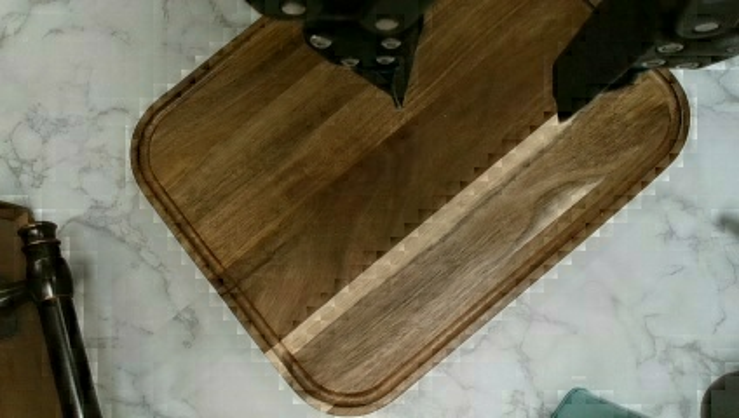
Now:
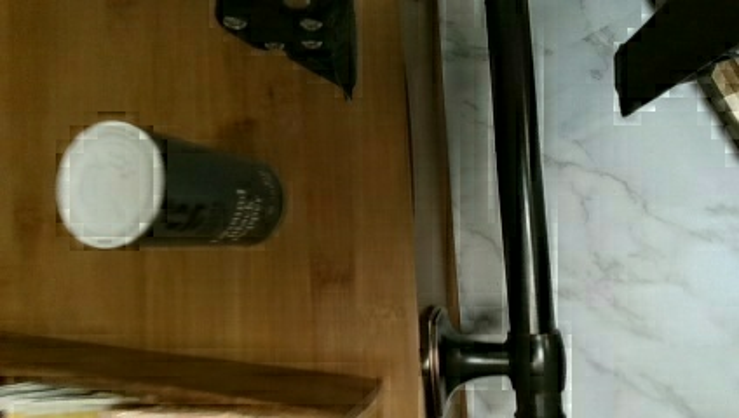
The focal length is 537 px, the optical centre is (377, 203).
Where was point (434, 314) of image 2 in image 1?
out of view
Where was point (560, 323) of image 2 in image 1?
out of view
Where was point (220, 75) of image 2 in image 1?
out of view
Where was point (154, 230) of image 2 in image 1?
out of view
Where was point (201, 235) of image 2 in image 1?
out of view
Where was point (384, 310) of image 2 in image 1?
out of view
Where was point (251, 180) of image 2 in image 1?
out of view
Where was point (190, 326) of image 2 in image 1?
out of view
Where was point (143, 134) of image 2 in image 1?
out of view
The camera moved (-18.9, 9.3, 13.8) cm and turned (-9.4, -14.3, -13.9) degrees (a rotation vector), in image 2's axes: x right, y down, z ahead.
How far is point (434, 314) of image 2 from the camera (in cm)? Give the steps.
Same point in image 1: out of view, so can't triangulate
Estimated depth ≈ 26.7 cm
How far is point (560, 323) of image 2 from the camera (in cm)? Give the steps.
Same point in image 1: out of view, so can't triangulate
Estimated depth ≈ 33.2 cm
